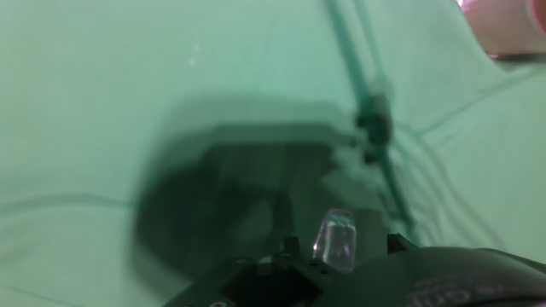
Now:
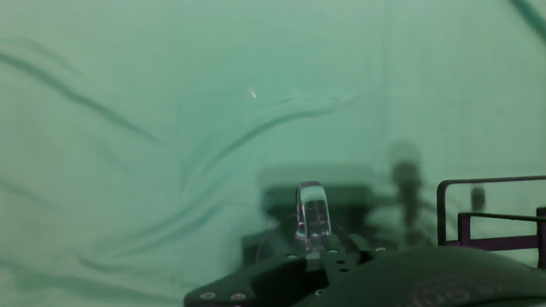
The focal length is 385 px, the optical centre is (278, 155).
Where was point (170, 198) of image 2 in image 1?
out of view
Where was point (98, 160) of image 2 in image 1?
out of view
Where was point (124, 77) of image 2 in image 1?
out of view
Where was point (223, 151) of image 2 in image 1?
out of view
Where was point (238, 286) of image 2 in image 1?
on the gripper
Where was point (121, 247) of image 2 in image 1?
out of view
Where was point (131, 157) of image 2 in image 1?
out of view
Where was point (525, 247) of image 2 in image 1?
out of view
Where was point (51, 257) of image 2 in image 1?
out of view
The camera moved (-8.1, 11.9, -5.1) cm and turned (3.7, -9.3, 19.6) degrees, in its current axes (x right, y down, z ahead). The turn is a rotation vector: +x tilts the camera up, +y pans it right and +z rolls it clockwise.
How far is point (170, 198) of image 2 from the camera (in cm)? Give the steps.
Same point in image 1: out of view, so can't triangulate
Depth ~ 34.1 cm
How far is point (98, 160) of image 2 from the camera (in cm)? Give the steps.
Same point in image 1: out of view, so can't triangulate
Depth ~ 33.6 cm
